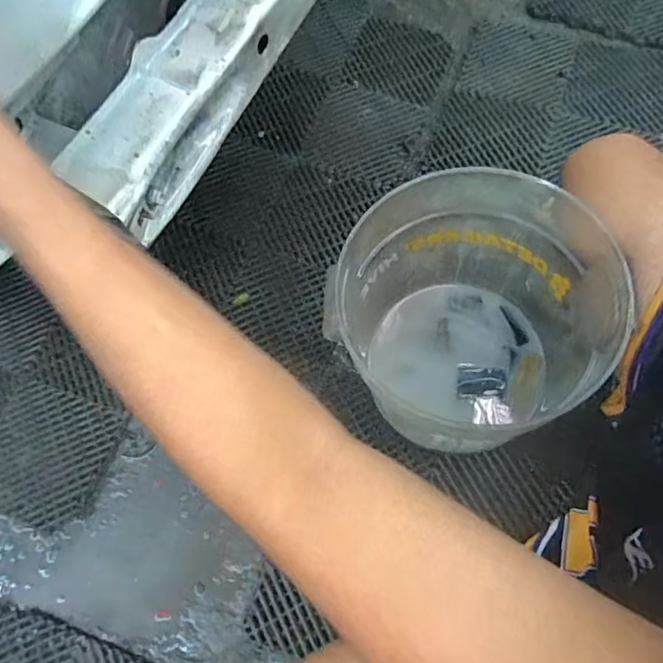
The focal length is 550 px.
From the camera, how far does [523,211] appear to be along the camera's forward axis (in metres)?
0.670

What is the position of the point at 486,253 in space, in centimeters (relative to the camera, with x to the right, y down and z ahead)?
(22.1, -11.1, 77.5)

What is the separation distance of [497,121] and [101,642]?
3.534 feet

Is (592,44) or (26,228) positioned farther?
(592,44)

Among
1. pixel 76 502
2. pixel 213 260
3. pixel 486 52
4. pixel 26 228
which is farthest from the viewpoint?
pixel 486 52

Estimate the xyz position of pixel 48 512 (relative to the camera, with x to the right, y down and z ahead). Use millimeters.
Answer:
(-426, 272, 821)

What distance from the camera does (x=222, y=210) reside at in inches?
38.30

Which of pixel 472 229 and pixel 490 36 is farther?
pixel 490 36

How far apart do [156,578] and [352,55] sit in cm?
101.1

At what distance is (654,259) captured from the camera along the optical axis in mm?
575

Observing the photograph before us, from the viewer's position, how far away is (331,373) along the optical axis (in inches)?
34.14

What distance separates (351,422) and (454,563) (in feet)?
2.055

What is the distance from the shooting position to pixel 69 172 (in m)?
0.484

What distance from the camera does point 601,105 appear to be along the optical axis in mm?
1008

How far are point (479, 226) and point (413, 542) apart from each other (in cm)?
56.7

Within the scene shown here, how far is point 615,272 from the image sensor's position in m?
0.597

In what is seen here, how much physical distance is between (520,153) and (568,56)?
21.8 centimetres

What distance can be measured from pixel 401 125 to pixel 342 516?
94.4 cm

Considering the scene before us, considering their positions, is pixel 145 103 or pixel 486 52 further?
pixel 486 52

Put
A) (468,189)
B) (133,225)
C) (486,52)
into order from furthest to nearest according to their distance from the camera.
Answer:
(486,52), (468,189), (133,225)

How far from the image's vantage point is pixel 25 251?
29.4cm

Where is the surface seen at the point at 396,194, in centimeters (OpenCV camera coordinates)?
(7.8, -16.4, 65.4)

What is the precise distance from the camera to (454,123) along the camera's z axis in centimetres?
103.4
